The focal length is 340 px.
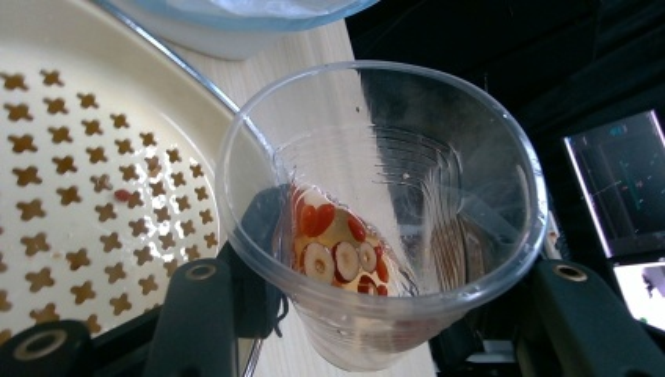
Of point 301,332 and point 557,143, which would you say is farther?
point 557,143

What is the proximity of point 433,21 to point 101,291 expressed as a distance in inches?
64.15

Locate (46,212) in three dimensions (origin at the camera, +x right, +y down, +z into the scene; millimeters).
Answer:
(-94, 8, 111)

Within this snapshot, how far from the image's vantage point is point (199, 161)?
165 millimetres

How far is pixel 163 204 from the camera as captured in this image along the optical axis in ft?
0.472

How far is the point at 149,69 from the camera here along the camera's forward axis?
0.450 ft

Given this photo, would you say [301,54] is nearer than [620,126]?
Yes

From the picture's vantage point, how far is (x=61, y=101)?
0.124 m

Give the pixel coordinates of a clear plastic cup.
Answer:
[380,212]

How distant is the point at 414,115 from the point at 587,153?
75.44 inches

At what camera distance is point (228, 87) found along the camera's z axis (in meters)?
0.341

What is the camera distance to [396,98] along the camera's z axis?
127mm

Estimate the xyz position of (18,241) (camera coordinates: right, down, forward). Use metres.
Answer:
(-0.096, 0.016, 0.104)

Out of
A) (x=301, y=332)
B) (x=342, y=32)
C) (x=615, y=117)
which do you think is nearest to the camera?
(x=301, y=332)

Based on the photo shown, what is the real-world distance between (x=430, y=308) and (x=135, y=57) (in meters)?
0.139

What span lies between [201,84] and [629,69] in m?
1.937

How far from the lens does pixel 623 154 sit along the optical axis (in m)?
1.552

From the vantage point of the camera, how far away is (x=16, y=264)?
0.102m
